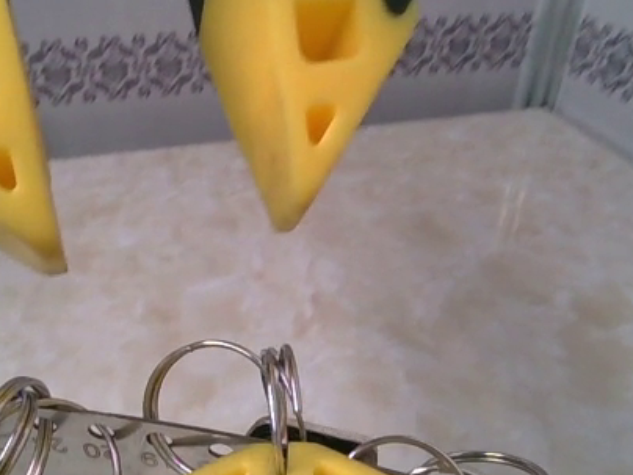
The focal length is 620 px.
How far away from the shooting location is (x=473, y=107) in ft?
2.743

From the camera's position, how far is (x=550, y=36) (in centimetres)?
79.5

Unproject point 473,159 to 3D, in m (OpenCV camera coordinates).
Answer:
(0.166, -0.083, 0.667)

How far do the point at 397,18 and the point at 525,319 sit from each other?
391 millimetres

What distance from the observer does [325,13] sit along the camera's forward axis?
9.7 cm

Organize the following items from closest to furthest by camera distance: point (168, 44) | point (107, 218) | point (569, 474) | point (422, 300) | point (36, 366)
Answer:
point (569, 474) → point (36, 366) → point (422, 300) → point (107, 218) → point (168, 44)

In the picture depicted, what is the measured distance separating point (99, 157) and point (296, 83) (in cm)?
58.8

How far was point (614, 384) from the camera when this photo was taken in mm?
405

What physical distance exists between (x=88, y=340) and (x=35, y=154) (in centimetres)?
36.0

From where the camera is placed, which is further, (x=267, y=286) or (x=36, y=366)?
(x=267, y=286)

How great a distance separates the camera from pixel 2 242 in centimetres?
8.3

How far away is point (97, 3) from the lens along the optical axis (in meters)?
0.617

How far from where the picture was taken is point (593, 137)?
0.776m

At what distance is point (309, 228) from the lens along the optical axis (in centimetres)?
54.1

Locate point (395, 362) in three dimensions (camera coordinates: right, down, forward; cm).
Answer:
(5.2, 8.3, 41.0)

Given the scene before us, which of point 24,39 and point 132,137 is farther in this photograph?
point 132,137

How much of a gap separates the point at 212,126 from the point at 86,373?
40.9 centimetres
